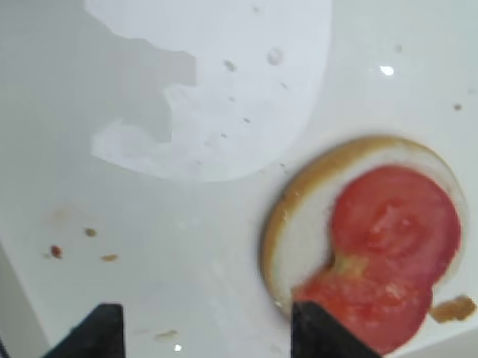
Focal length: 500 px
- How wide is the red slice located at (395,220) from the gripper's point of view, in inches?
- Probably around 2.1 inches.
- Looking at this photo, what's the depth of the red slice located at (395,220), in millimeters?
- That's 203 millimeters.
